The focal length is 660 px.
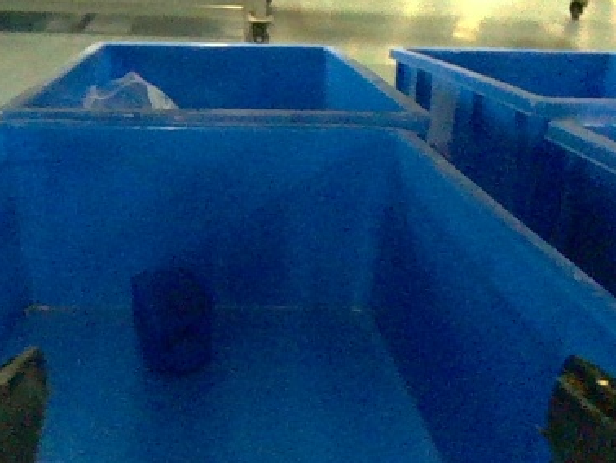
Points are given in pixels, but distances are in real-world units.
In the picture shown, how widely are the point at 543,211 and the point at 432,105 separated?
12.17 inches

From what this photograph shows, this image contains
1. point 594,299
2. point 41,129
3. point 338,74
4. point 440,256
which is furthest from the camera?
point 338,74

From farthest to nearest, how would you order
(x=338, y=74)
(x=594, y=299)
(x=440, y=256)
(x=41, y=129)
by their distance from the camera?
(x=338, y=74)
(x=41, y=129)
(x=440, y=256)
(x=594, y=299)

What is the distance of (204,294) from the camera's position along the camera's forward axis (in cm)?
48.3

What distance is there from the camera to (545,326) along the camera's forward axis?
0.28 meters

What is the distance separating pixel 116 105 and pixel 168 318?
356mm

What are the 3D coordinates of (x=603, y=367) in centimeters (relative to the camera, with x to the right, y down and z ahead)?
(10.4, 4.8, 24.4)

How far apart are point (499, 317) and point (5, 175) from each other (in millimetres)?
359

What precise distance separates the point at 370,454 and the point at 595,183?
0.25 m

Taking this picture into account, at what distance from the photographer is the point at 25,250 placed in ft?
1.65

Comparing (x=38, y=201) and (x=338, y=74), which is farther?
(x=338, y=74)

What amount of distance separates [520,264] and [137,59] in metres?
0.76

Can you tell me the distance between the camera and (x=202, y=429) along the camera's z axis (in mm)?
410

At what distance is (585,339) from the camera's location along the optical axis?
254 millimetres

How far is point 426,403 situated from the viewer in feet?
1.37

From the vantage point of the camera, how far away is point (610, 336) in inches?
9.48

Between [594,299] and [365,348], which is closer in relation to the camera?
[594,299]

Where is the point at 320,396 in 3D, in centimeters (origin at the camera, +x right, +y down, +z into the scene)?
(0.7, 11.2, 44.6)

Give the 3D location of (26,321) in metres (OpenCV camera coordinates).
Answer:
(-0.223, 0.072, 0.500)

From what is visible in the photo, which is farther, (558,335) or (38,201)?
(38,201)

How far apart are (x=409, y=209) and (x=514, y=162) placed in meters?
0.19

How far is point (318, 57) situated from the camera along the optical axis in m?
0.95

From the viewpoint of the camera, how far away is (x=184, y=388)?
44.4 centimetres
